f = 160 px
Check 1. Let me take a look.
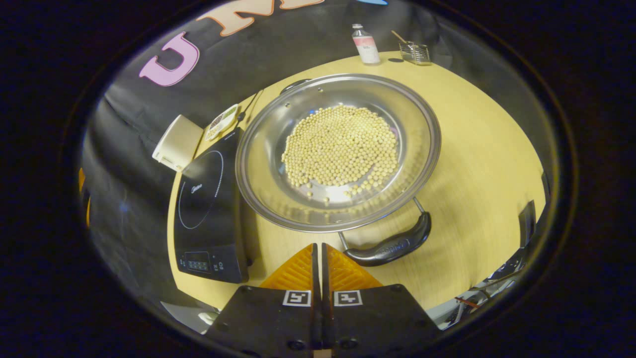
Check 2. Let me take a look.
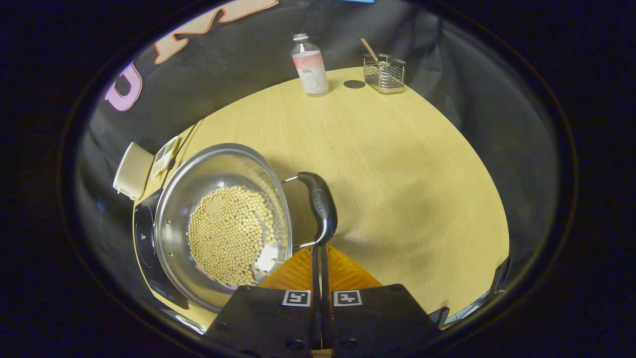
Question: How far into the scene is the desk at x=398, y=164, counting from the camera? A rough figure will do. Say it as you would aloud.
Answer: twenty-one centimetres

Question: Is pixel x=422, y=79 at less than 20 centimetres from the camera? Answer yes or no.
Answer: no

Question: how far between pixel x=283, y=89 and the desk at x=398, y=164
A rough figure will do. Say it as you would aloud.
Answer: thirty-nine centimetres

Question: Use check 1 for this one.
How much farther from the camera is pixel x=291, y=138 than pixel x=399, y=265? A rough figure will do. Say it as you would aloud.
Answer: twelve centimetres

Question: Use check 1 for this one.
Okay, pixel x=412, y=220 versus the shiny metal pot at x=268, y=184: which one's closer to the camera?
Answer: pixel x=412, y=220

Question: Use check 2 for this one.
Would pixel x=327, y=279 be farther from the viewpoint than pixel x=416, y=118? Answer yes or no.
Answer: no

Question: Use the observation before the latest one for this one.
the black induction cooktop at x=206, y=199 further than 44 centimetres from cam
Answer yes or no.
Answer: no

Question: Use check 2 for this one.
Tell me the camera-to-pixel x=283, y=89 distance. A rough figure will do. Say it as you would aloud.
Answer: thirty-eight centimetres

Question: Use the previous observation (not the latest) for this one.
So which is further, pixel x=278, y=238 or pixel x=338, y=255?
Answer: pixel x=278, y=238

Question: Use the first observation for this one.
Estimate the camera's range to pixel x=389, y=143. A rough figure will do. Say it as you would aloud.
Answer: twenty-one centimetres

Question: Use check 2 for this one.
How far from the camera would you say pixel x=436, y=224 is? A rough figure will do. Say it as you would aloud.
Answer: seventeen centimetres

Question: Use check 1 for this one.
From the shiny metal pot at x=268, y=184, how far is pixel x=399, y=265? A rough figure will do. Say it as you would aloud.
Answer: twenty-two centimetres

